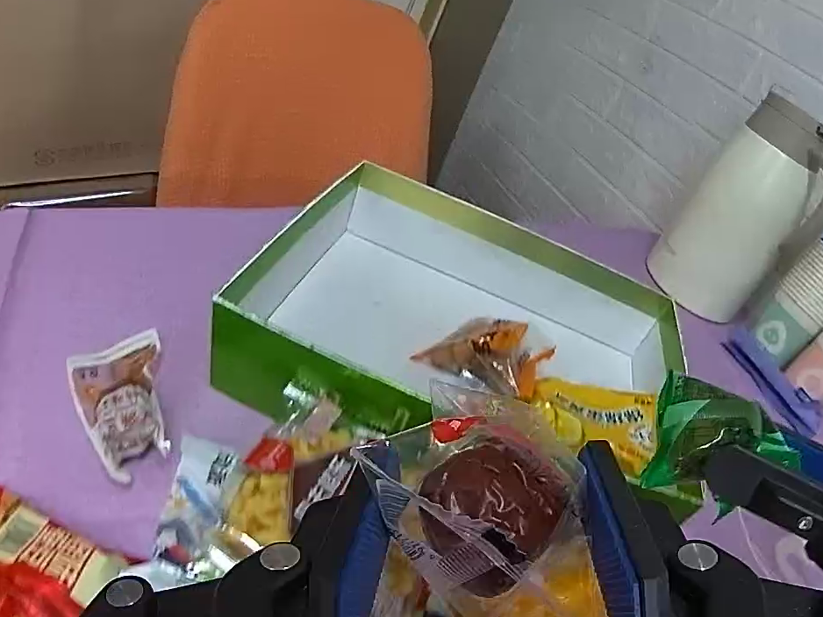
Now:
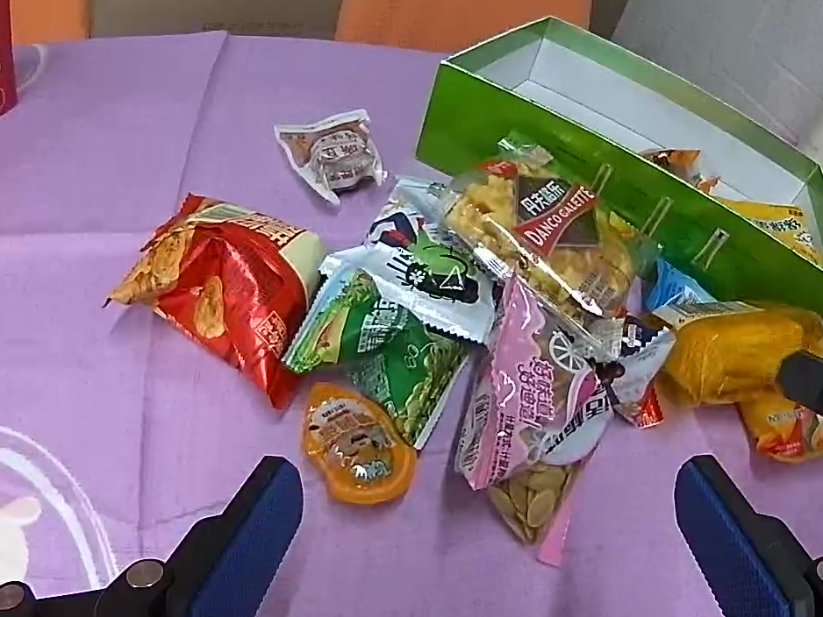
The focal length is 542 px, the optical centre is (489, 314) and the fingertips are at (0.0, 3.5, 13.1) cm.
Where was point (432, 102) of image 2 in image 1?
[214, 335]
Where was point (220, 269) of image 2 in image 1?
out of view
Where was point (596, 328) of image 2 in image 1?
out of view
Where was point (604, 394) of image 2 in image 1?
out of view
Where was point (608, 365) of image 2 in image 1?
out of view
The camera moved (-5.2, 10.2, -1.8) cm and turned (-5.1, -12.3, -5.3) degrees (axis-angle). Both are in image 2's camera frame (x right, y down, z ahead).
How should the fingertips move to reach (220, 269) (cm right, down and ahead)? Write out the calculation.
In image 1: out of view, so can't triangulate
Depth by eye ≈ 18.7 cm
Right of the camera ≈ -10.2 cm
Down from the camera ≈ -1.7 cm
Offset = (right, down, depth) − fingertips = (-10.2, -1.7, 18.7) − (0.0, 3.5, 13.1) = (-10.2, -5.2, 5.6) cm
Between the fingers? no
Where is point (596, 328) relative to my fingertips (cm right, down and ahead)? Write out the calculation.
In image 1: out of view, so can't triangulate
Depth by eye ≈ 21.0 cm
Right of the camera = (x − centre x) × depth / focal length = (596 − 489) × 21.0 / 542 = 4.1 cm
Down from the camera = (y − centre y) × depth / focal length = (328 − 314) × 21.0 / 542 = 0.5 cm
Offset = (right, down, depth) − fingertips = (4.1, 0.5, 21.0) − (0.0, 3.5, 13.1) = (4.1, -3.0, 7.9) cm
Between the fingers? no
